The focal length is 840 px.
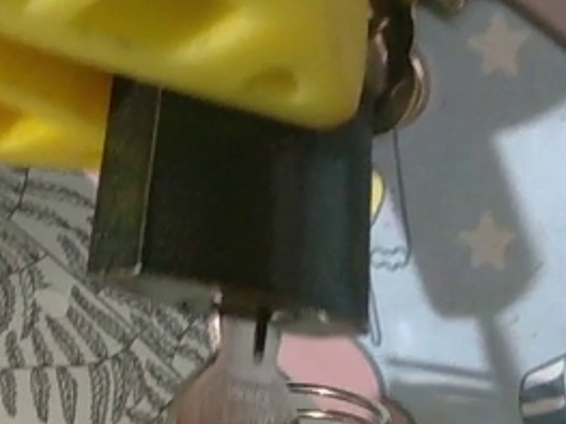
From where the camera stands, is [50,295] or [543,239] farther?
[50,295]

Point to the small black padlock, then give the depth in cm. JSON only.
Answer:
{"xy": [235, 203], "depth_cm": 7.2}

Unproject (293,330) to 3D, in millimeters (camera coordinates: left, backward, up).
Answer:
(-1, -85, -12)

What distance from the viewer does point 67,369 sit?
156 millimetres

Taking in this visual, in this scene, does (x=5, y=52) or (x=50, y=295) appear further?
(x=50, y=295)

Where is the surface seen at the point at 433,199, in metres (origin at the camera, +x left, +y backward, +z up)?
(-0.021, -0.117, 0.002)

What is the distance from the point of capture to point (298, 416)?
8.2cm

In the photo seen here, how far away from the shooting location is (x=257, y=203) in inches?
2.87

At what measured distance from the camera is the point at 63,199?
0.178m

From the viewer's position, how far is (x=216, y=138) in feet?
0.235

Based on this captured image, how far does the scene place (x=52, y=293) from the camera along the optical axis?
164 millimetres

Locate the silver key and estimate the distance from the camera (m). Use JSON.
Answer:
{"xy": [235, 407], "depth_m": 0.078}

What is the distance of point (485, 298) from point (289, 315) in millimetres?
49

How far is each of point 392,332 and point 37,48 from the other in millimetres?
82

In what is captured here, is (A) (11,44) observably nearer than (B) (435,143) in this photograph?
Yes

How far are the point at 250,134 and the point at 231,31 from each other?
0.015 m

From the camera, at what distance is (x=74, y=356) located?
15.8cm

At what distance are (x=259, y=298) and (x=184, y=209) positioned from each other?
0.037 ft

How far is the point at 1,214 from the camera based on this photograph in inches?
6.73
